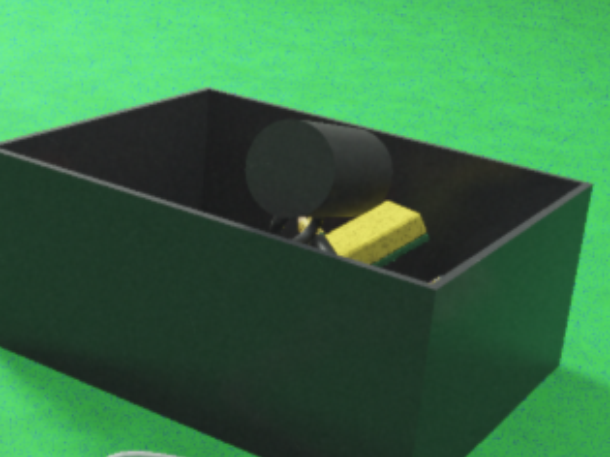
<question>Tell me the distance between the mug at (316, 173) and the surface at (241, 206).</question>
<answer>0.362m</answer>
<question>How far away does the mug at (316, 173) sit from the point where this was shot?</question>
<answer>0.823m</answer>
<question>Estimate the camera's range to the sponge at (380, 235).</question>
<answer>0.933m</answer>
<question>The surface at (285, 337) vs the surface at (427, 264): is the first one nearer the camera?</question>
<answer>yes</answer>
